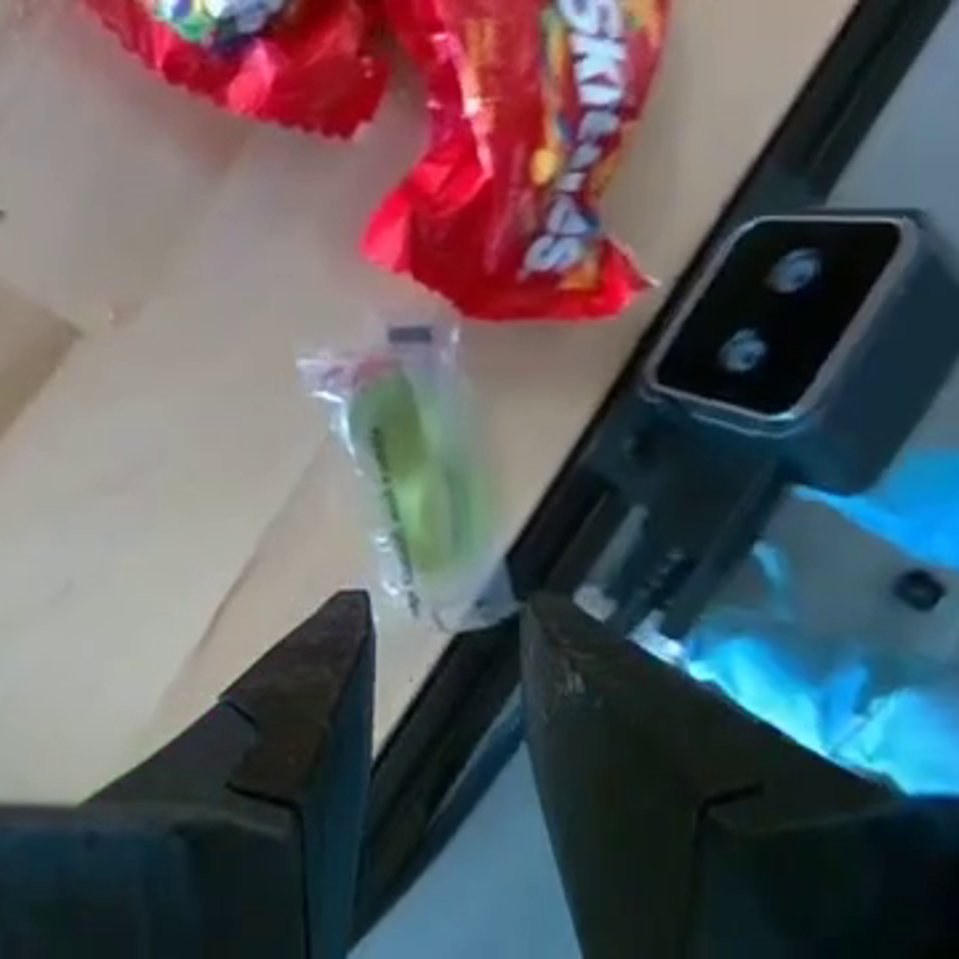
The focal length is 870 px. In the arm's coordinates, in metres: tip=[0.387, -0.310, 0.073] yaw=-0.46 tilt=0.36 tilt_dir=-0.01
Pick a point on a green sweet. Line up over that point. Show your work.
Green sweet: pixel (419, 491)
Where the gripper would land: (306, 510)
Gap right in the image ~ 0.025 m
Gap up in the image ~ 0.002 m
Image right, in the arm's axes = (cos(yaw), sin(yaw)) = (cos(-0.46), sin(-0.46)) = (0.896, -0.444)
Image up, in the arm's axes = (-sin(yaw), cos(yaw)) = (0.444, 0.896)
Move = gap right * image right + gap up * image up = 0.025 * (0.896, -0.444) + 0.002 * (0.444, 0.896) = (0.023, -0.009) m
Goal = tip + move = (0.387, -0.310) + (0.023, -0.009) = (0.410, -0.319) m
Distance to move = sqrt(0.023**2 + (-0.009)**2) = 0.025 m
Lined up before moving (within 0.02 m)? 0.025 >= 0.02, so no
